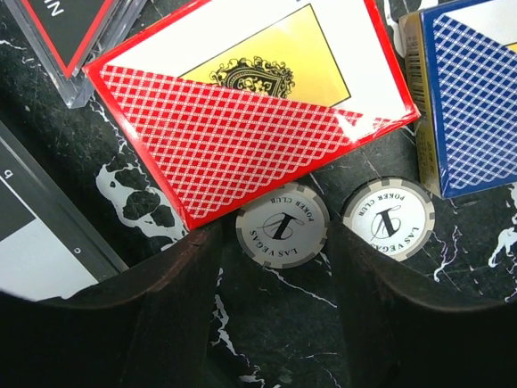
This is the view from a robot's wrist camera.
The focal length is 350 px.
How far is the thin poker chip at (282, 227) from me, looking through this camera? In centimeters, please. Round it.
15

